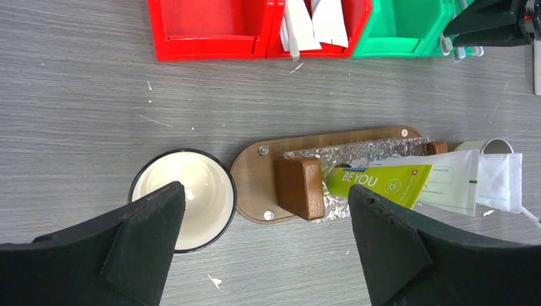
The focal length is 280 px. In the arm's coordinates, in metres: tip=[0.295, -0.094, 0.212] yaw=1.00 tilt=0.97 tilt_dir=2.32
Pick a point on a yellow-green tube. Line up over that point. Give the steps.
Yellow-green tube: at (397, 182)
Where the gripper would land: (227, 180)
Error right in the image ≈ 0.119 m
Error up in the image ≈ 0.000 m
Image right, in the arm's axes = (cos(yaw), sin(yaw)) = (cos(1.00), sin(1.00)) = (0.540, 0.841)
Image up, in the arm's axes = (-sin(yaw), cos(yaw)) = (-0.841, 0.540)
Move = error right × image right + error up × image up = 0.119 × (0.540, 0.841) + 0.000 × (-0.841, 0.540) = (0.064, 0.100) m
Goal = tip + move = (0.295, -0.094) + (0.064, 0.100) = (0.359, 0.006) m
Length of the move = √(0.064² + 0.100²) = 0.119 m
Lined up before moving (within 0.02 m)? 0.119 ≥ 0.02, so no
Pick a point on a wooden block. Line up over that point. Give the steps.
Wooden block: at (297, 171)
Where the gripper would land: (227, 180)
Error right in the image ≈ 0.070 m
Error up in the image ≈ 0.007 m
Image right, in the arm's axes = (cos(yaw), sin(yaw)) = (cos(1.00), sin(1.00)) = (0.540, 0.841)
Image up, in the arm's axes = (-sin(yaw), cos(yaw)) = (-0.841, 0.540)
Move = error right × image right + error up × image up = 0.070 × (0.540, 0.841) + 0.007 × (-0.841, 0.540) = (0.032, 0.063) m
Goal = tip + move = (0.295, -0.094) + (0.032, 0.063) = (0.327, -0.031) m
Length of the move = √(0.032² + 0.063²) = 0.071 m
Lined up before moving (within 0.02 m)? 0.071 ≥ 0.02, so no
